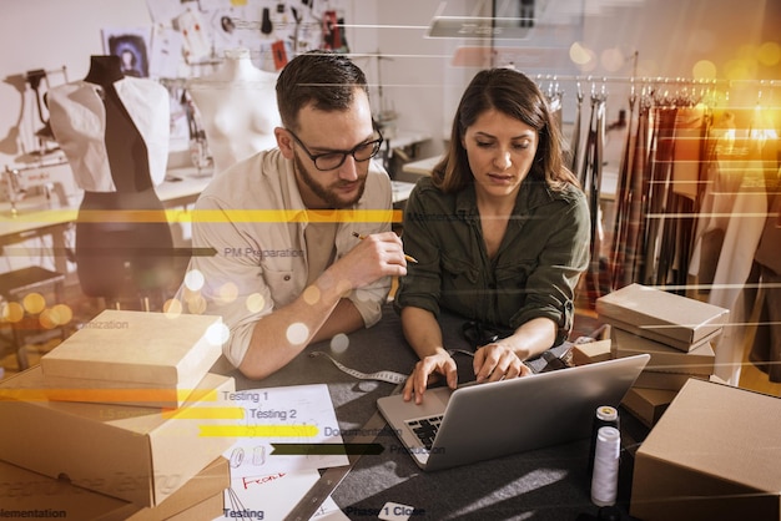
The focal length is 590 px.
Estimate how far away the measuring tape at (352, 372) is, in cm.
95.8
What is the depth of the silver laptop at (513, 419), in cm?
74.2
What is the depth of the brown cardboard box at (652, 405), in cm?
85.4
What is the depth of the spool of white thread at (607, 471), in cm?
70.0
